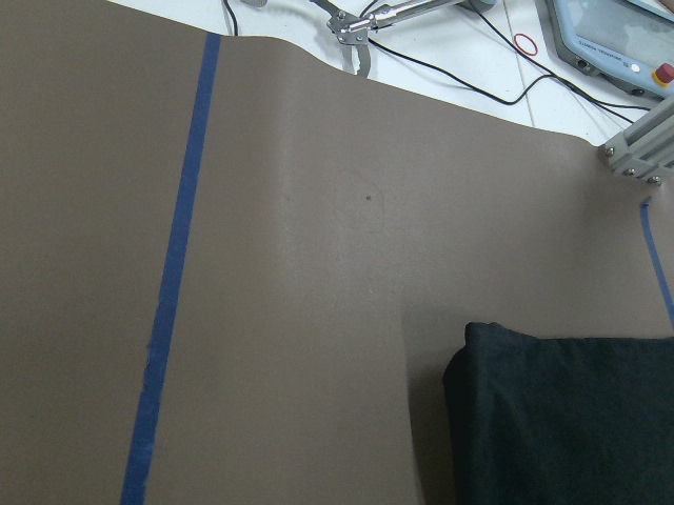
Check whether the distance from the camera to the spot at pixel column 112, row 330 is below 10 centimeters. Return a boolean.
False
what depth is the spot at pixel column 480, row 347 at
31.7 centimeters
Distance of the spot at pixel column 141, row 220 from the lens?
27.8 centimeters
